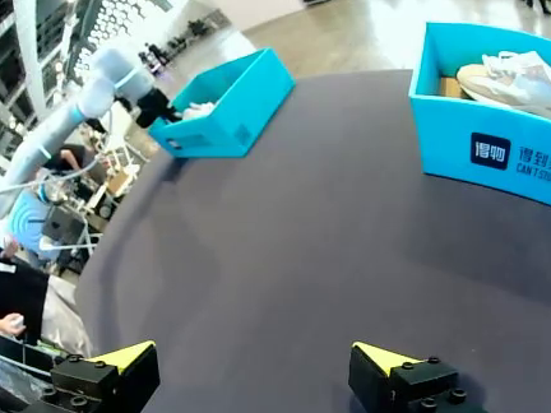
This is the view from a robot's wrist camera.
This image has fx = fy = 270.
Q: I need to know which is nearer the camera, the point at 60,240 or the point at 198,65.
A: point at 60,240
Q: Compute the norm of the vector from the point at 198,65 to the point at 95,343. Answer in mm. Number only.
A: 5329
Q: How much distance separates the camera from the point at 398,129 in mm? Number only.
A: 450
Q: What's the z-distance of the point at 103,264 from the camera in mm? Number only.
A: 763
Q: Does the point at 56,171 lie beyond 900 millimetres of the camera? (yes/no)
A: yes
